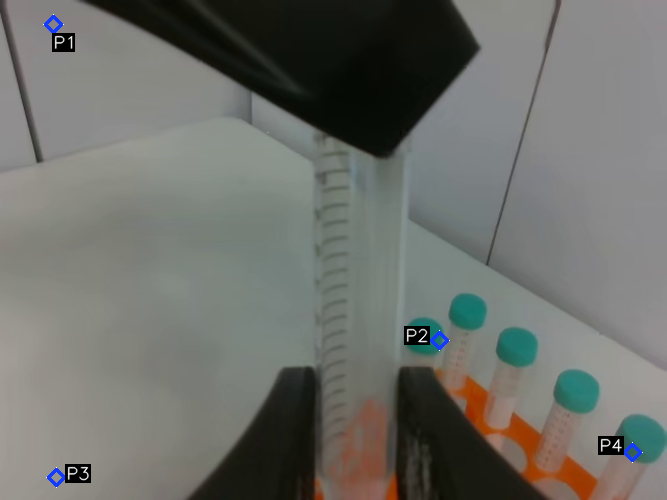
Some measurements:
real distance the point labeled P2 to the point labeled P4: 11.1 centimeters
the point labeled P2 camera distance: 35.9 centimeters
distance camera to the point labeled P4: 28.8 centimeters
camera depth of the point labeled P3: 37.6 centimeters
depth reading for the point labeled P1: 59.6 centimeters
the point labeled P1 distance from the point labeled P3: 42.0 centimeters
